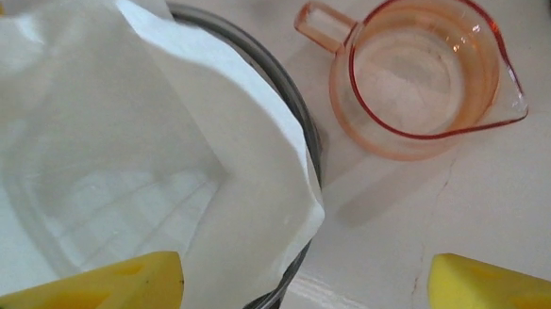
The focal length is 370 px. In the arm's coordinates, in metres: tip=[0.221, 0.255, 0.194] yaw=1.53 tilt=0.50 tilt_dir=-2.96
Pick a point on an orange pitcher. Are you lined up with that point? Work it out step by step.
Orange pitcher: pixel (425, 73)
Going straight down, the gripper lands at: (333, 188)
Gap right in the image ≈ 0.065 m
Gap up in the image ≈ 0.085 m
Image right, in the arm's axes = (cos(yaw), sin(yaw)) = (cos(1.53), sin(1.53)) = (0.041, 0.999)
Image up, in the arm's axes = (-sin(yaw), cos(yaw)) = (-0.999, 0.041)
Move = gap right × image right + gap up × image up = 0.065 × (0.041, 0.999) + 0.085 × (-0.999, 0.041) = (-0.082, 0.068) m
Target = tip + move = (0.221, 0.255) + (-0.082, 0.068) = (0.139, 0.323) m
Distance to move = √((-0.082)² + 0.068²) = 0.107 m
Lined up (within 0.02 m)? 0.107 ≥ 0.02, so no
